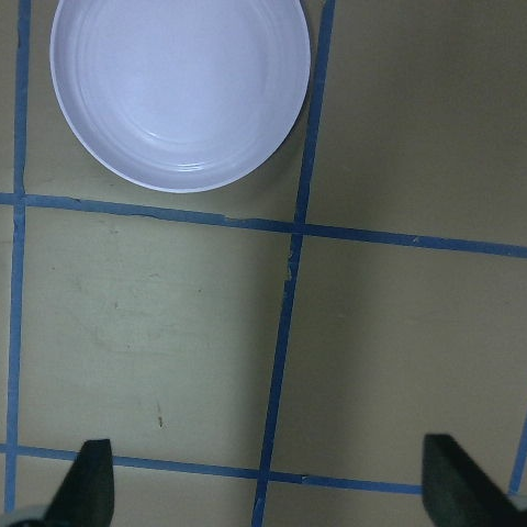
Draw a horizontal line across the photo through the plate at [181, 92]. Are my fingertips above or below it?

below

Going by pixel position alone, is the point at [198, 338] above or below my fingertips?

above

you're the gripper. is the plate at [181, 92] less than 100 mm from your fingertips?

no

